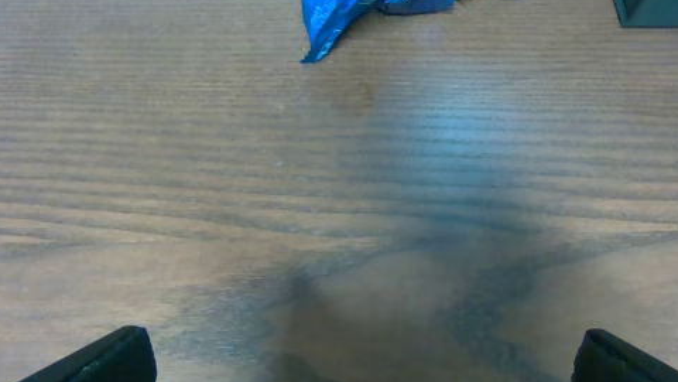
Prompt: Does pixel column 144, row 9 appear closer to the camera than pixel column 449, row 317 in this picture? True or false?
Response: false

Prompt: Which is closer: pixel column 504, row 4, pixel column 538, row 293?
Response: pixel column 538, row 293

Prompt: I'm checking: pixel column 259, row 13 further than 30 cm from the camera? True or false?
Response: false

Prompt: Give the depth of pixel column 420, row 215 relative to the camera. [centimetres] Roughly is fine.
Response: about 19 cm

